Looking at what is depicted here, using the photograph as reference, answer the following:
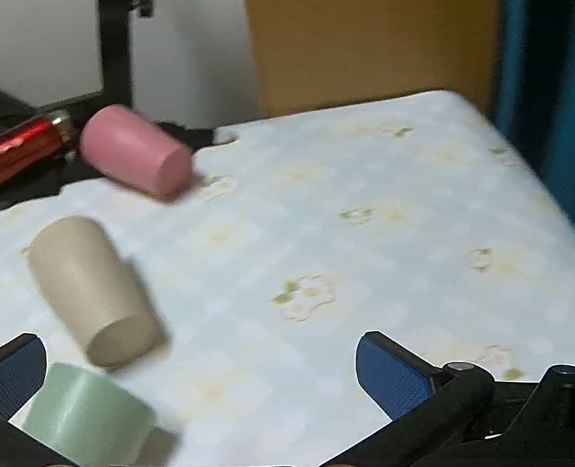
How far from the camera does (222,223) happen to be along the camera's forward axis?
41.6cm

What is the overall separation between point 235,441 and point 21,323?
20.6 cm

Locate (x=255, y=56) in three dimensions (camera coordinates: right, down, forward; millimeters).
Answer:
(-33, -205, 532)

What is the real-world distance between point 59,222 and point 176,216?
0.400 feet

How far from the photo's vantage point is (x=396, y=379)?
11.2 cm

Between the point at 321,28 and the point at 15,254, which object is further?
the point at 321,28

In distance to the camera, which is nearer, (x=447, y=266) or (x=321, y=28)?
(x=447, y=266)

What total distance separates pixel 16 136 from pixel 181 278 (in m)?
0.273

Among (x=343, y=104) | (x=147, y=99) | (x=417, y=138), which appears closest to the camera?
(x=417, y=138)

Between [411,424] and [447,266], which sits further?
[447,266]

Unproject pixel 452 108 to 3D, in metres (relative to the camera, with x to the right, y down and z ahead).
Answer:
(0.196, -0.142, 0.527)

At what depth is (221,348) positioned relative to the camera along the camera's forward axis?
1.053 feet

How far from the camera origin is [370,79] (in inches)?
21.86

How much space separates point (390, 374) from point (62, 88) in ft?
3.956

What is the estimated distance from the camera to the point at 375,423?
272mm

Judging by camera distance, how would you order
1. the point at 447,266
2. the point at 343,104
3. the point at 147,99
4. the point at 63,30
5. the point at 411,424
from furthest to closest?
the point at 147,99 > the point at 63,30 > the point at 343,104 > the point at 447,266 > the point at 411,424

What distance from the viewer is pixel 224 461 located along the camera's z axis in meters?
0.261

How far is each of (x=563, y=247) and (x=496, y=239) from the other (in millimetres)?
63

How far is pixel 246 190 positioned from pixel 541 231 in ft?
0.887

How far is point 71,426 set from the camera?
0.209 m

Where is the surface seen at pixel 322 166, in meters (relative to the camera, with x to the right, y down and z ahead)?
(0.035, -0.064, 0.464)

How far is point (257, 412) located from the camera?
0.931 feet

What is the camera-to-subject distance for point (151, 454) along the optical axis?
0.866 ft
